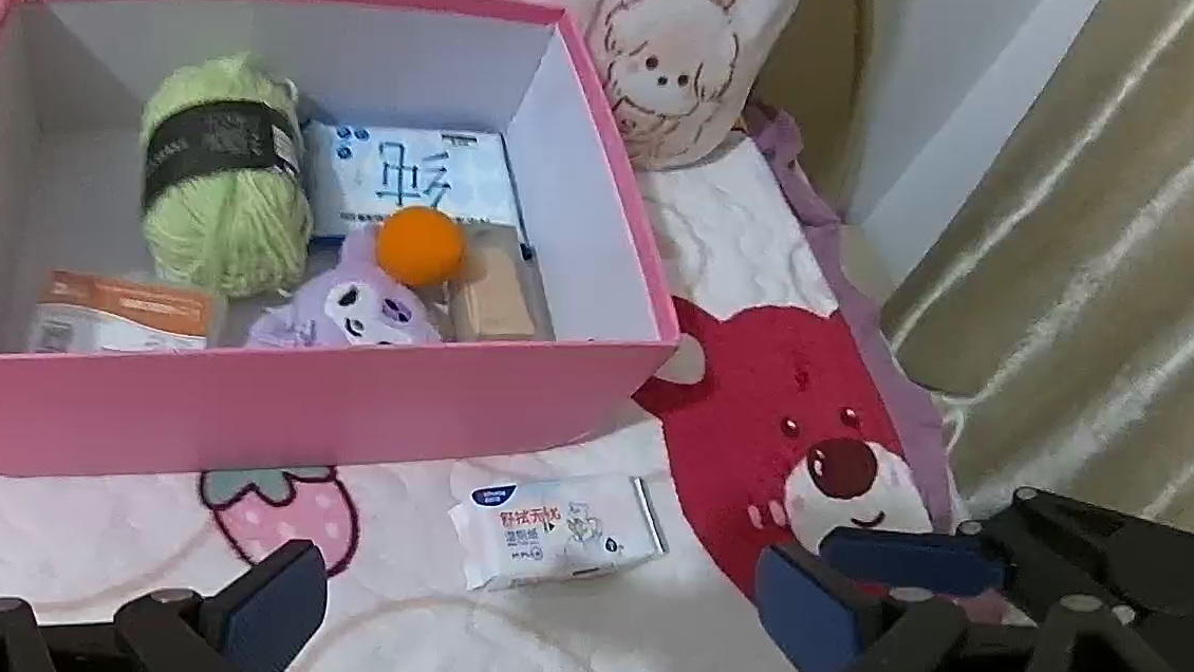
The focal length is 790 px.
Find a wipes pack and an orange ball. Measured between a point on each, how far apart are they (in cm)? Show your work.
Wipes pack: at (559, 533), depth ≈ 33.3 cm
Orange ball: at (422, 247), depth ≈ 34.9 cm
Gap across the image ≈ 13.9 cm
Depth gap = 34.9 - 33.3 = 1.6 cm
Distance = √(gap across the image² + depth gap²) = √(13.9² + 1.6²) = 14.0 cm
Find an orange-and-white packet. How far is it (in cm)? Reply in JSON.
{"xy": [126, 314], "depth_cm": 29.4}
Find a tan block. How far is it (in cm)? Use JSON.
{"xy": [498, 303], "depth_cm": 36.5}
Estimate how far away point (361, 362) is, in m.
0.253
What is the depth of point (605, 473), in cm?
37.2
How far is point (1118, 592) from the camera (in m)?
0.162
